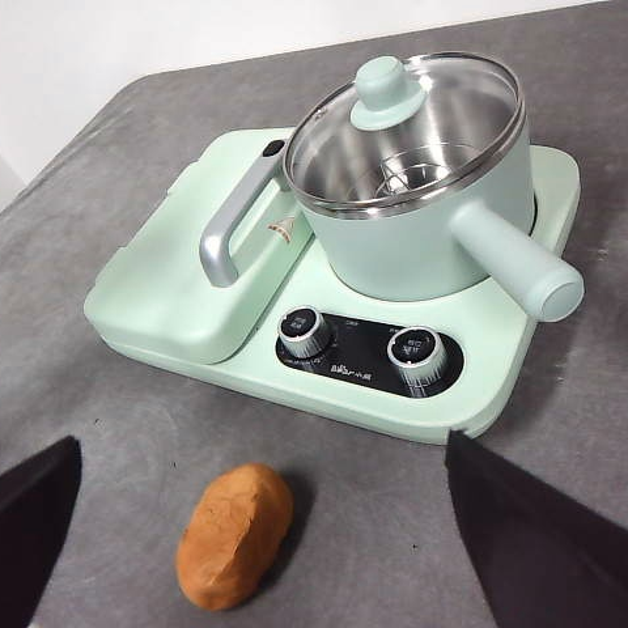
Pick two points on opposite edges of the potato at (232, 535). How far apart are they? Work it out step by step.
Real span: about 5.9 cm
Edge pixels: (191, 516), (275, 555)
Span in pixels = sqrt((275 - 191)^2 + (555 - 516)^2) = 93 px
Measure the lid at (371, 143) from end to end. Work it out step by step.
Real span: about 15.3 cm
Edge pixels: (288, 181), (516, 79)
Span in pixels = sqrt((516 - 288)^2 + (181 - 79)^2) = 250 px
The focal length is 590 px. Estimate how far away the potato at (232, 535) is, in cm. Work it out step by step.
Depth = focal length * real span / span in pixels = 590 * 5.9 / 93 = 37.4 cm
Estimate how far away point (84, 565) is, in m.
0.45
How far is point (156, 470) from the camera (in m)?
0.48
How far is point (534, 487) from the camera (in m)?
0.10
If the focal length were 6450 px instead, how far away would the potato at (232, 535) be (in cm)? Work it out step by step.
Depth = focal length * real span / span in pixels = 6450 * 5.9 / 93 = 409.2 cm
